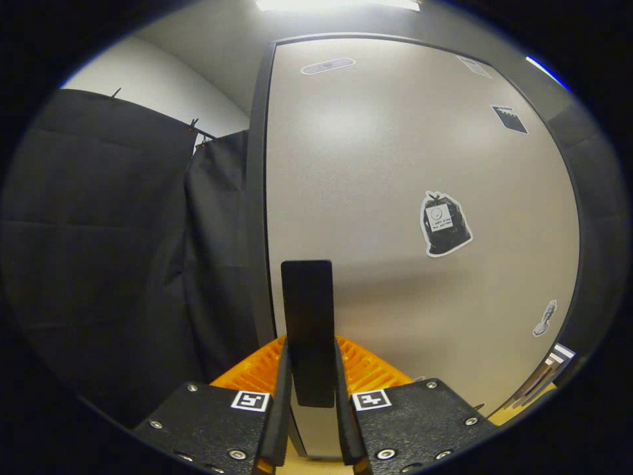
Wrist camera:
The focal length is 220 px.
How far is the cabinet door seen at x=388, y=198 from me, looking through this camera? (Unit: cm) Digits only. 15.0
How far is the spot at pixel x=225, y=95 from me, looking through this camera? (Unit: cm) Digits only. 170.9
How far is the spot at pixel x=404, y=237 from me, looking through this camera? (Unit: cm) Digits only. 14.6
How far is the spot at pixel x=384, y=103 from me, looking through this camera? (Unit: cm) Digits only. 15.2
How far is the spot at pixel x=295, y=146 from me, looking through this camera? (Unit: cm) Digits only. 16.8
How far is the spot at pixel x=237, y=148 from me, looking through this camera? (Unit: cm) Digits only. 90.5
